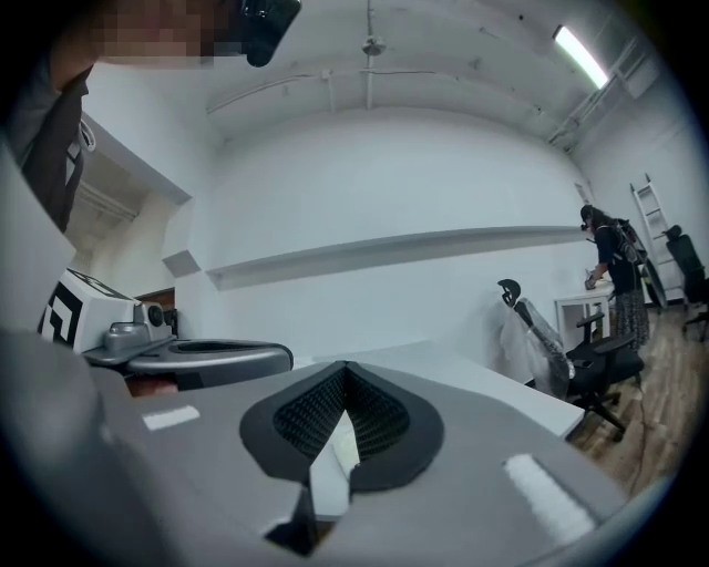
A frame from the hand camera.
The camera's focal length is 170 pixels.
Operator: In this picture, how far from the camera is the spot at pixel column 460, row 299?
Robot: 1.1 metres
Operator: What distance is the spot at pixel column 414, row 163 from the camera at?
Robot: 1.2 metres
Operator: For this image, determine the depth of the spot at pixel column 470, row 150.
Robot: 1.2 metres
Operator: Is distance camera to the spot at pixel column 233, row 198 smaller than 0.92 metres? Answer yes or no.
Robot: no
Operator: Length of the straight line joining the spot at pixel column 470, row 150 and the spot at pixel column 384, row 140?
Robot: 0.9 metres
